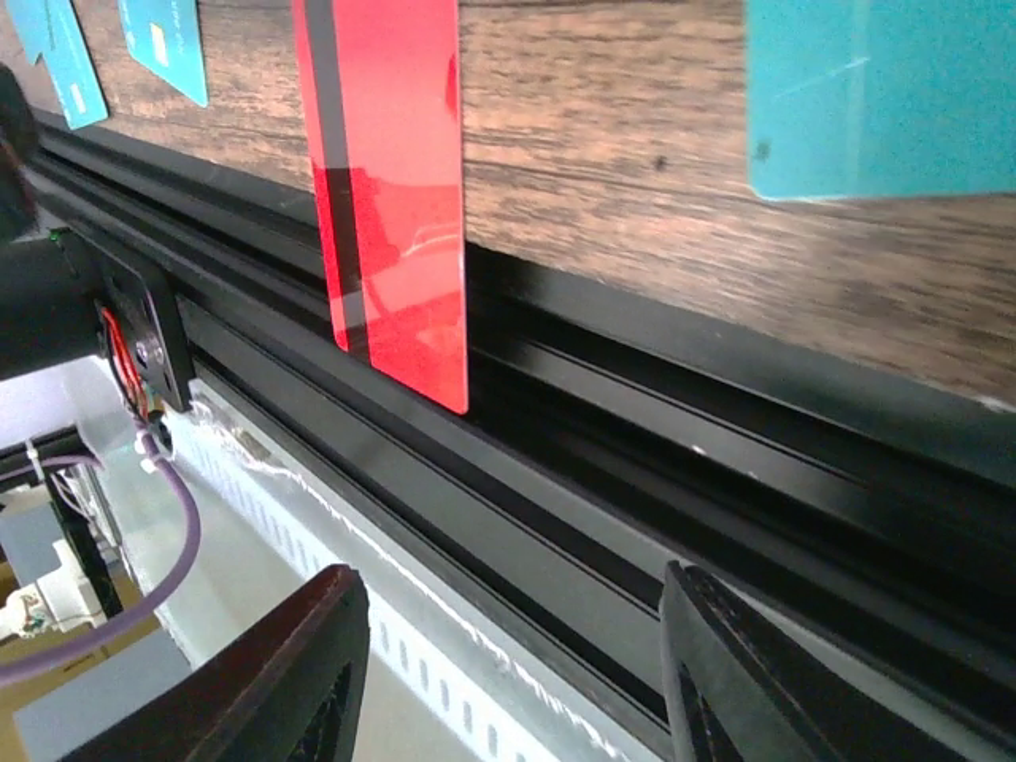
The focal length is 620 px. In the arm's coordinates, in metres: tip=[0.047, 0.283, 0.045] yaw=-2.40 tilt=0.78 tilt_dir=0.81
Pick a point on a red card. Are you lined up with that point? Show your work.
Red card: at (378, 59)
Where the gripper would land if it went straight down: (645, 502)
Error right in the image ≈ -0.069 m
Error up in the image ≈ 0.074 m
Image right, in the arm's axes = (cos(yaw), sin(yaw)) = (cos(-2.40), sin(-2.40)) = (-0.737, -0.675)
Image up, in the arm's axes = (-sin(yaw), cos(yaw)) = (0.675, -0.737)
Move = error right × image right + error up × image up = -0.069 × (-0.737, -0.675) + 0.074 × (0.675, -0.737) = (0.101, -0.008) m
Target = tip + move = (0.047, 0.283) + (0.101, -0.008) = (0.148, 0.275) m
Distance to move = √(0.101² + (-0.008)²) = 0.101 m
Lined up (within 0.02 m)? 0.101 ≥ 0.02, so no
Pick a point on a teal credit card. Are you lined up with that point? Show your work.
Teal credit card: at (880, 99)
Where the gripper would land if it went straight down: (645, 502)
Error right in the image ≈ 0.023 m
Error up in the image ≈ 0.070 m
Image right, in the arm's axes = (cos(yaw), sin(yaw)) = (cos(-2.40), sin(-2.40)) = (-0.737, -0.675)
Image up, in the arm's axes = (-sin(yaw), cos(yaw)) = (0.675, -0.737)
Move = error right × image right + error up × image up = 0.023 × (-0.737, -0.675) + 0.070 × (0.675, -0.737) = (0.030, -0.067) m
Target = tip + move = (0.047, 0.283) + (0.030, -0.067) = (0.077, 0.216) m
Distance to move = √(0.030² + (-0.067)²) = 0.073 m
Lined up (within 0.02 m)? 0.073 ≥ 0.02, so no
